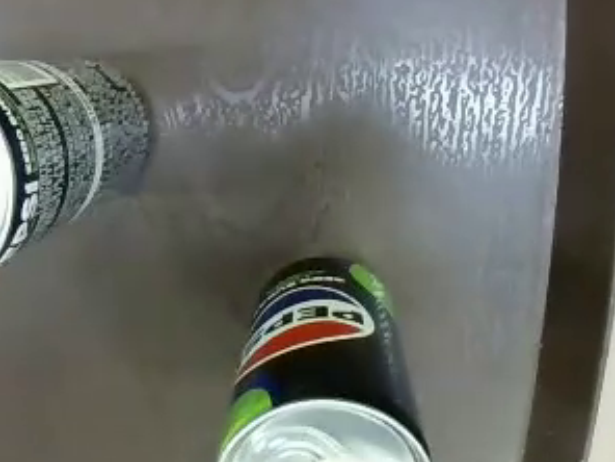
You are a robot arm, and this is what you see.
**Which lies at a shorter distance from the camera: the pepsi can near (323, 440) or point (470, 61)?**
The pepsi can near (323, 440)

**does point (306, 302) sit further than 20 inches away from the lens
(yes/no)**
No

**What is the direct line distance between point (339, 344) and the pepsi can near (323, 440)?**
1.3 inches

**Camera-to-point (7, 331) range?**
11.3 inches

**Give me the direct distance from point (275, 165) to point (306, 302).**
2.6 inches

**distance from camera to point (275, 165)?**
10.5 inches

